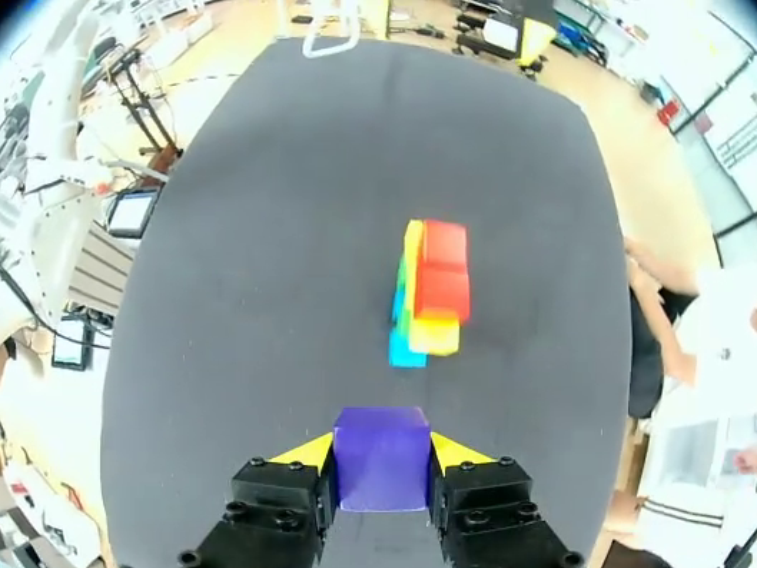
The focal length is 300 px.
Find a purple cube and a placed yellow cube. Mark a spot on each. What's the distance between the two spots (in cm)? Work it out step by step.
Purple cube: pixel (381, 444), depth ≈ 8.5 cm
Placed yellow cube: pixel (432, 336), depth ≈ 20.9 cm
Gap across the image ≈ 4.2 cm
Depth gap = 20.9 − 8.5 = 12.4 cm
Total distance = √(gap across the image² + depth gap²) = √(4.2² + 12.4²) = 13.1 cm
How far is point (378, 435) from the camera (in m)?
0.085
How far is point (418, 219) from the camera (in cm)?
31.9
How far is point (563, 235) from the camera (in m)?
0.340
